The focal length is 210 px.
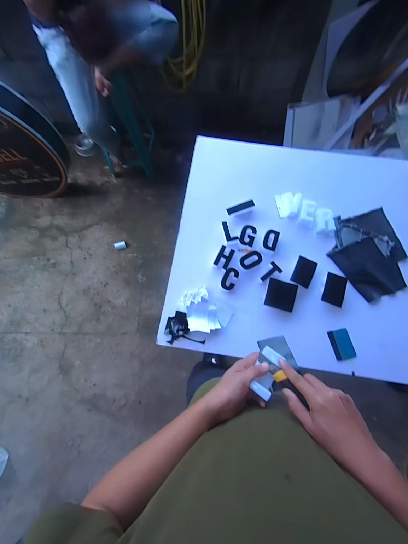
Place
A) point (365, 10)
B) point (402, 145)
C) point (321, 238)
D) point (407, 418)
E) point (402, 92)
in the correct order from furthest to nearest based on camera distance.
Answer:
1. point (402, 92)
2. point (407, 418)
3. point (365, 10)
4. point (402, 145)
5. point (321, 238)

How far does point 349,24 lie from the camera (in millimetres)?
1148

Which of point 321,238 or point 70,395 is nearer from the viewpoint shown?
point 321,238

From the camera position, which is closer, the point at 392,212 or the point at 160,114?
the point at 392,212

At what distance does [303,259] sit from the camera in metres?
0.765

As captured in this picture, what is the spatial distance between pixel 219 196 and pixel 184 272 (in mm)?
341

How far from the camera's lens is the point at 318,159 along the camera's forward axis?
0.955m

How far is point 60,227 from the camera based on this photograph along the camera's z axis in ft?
5.340

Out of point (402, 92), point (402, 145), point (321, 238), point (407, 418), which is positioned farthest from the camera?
point (402, 92)

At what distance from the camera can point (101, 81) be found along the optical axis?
1.046 meters

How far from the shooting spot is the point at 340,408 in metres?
0.328

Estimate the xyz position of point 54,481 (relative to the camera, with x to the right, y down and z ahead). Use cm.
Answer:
(-83.2, 116.6, 117.6)

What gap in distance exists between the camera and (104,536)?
0.250 metres

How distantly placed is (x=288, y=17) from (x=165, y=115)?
881mm

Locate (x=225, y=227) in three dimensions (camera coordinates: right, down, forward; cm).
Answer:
(8.1, -16.7, 80.1)

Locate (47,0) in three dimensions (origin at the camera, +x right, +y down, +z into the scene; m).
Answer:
(-0.614, -1.066, 0.832)

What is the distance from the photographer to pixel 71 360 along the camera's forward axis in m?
1.375

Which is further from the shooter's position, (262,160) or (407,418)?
(407,418)

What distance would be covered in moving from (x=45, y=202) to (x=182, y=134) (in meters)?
1.206

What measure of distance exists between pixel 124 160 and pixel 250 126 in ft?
3.414

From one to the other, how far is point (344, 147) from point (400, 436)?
2.068 meters

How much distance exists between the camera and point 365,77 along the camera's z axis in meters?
1.407

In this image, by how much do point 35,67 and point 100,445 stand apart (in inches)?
96.56
